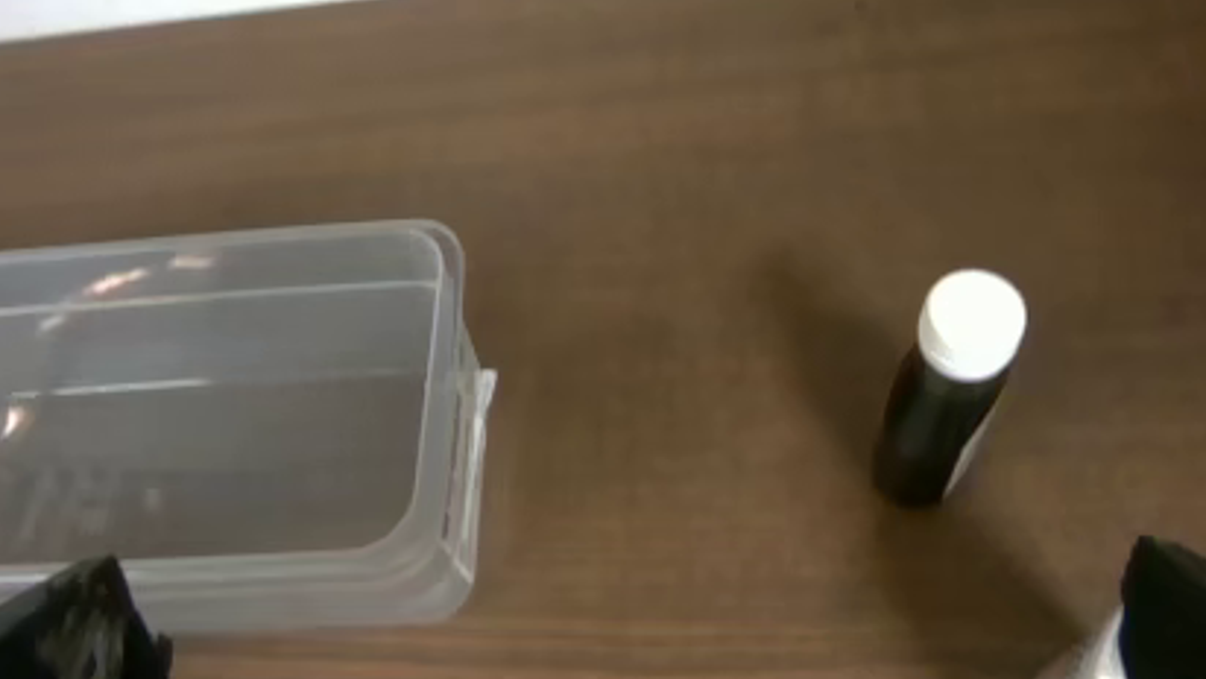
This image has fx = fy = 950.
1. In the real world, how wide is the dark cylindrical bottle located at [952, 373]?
3.1cm
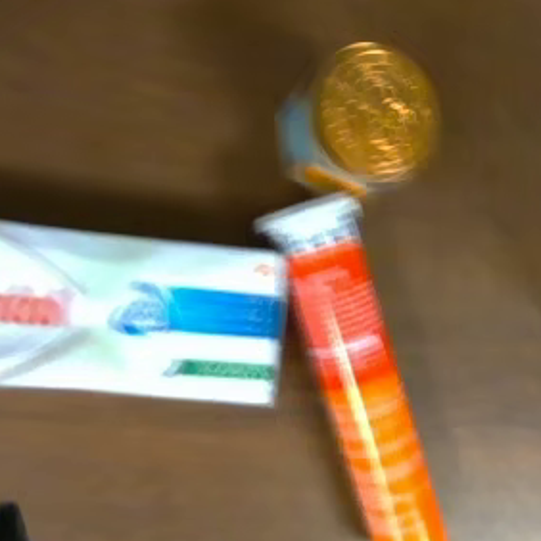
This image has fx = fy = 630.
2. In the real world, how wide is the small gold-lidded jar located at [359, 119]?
5.4cm
